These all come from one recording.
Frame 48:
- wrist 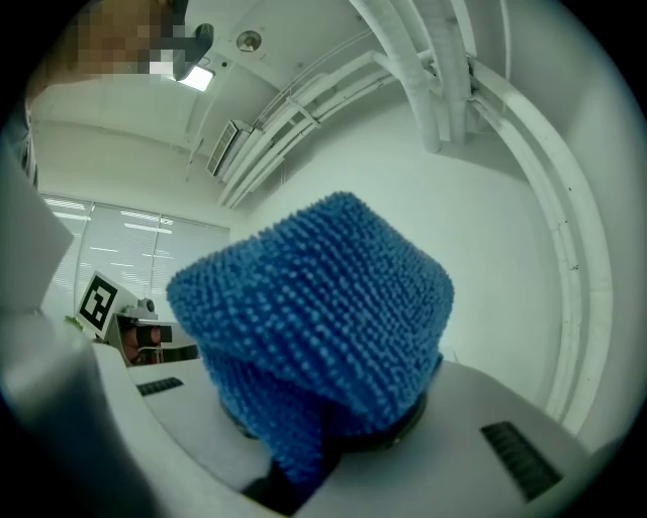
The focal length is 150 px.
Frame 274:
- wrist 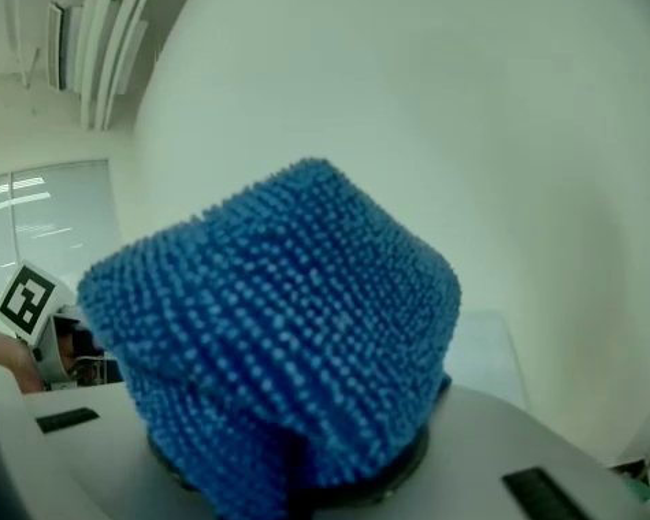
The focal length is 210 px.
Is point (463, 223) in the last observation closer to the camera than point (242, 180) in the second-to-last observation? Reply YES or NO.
YES

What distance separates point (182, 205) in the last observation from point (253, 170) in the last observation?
roughly 0.69 m

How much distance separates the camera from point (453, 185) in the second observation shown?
roughly 0.36 m

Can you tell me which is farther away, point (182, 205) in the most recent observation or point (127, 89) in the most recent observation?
point (127, 89) in the most recent observation

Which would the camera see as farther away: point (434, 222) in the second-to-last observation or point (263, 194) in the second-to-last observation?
point (263, 194) in the second-to-last observation

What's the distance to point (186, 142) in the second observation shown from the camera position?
roughly 0.82 m

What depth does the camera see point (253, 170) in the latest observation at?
roughly 0.62 m

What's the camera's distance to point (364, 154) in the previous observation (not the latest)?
roughly 1.15 m

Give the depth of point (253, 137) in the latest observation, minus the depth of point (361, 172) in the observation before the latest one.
-0.56 m

